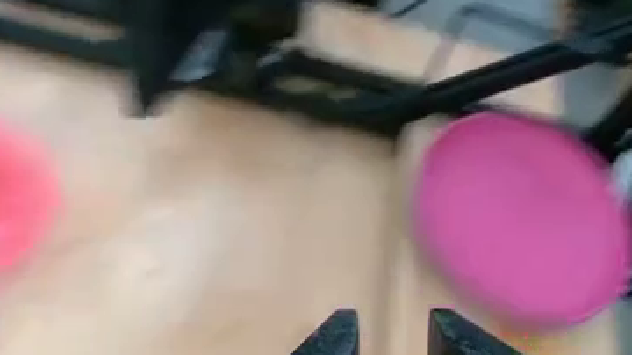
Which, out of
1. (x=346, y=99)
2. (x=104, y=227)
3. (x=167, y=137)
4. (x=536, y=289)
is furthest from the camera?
(x=346, y=99)

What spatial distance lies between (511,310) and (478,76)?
0.685ft

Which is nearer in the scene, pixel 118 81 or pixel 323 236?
pixel 323 236

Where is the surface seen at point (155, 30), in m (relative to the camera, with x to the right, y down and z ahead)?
(-0.063, -0.057, 0.235)

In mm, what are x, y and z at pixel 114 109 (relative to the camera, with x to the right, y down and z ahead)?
(-178, -59, 524)

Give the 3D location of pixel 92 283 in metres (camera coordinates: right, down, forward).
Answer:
(-0.168, 0.081, 0.431)

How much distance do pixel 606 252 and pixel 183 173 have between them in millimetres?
361

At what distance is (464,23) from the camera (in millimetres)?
673

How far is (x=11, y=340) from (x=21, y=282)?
0.044m

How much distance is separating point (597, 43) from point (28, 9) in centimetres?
50.0

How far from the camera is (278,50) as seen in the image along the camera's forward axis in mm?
563

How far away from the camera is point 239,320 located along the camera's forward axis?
0.438m

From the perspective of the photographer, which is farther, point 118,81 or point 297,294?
point 118,81

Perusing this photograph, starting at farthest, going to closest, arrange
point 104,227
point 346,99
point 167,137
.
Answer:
point 346,99, point 167,137, point 104,227

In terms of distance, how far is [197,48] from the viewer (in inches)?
9.91

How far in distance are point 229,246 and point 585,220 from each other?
29.7cm

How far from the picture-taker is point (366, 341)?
17.69 inches

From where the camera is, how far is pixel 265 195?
0.506 meters

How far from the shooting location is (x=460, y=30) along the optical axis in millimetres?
665

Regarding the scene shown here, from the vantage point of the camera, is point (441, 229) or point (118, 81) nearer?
point (441, 229)

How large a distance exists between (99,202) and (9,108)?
0.120m

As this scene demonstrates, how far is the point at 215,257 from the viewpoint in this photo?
464 mm

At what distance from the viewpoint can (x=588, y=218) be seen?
46.0 cm
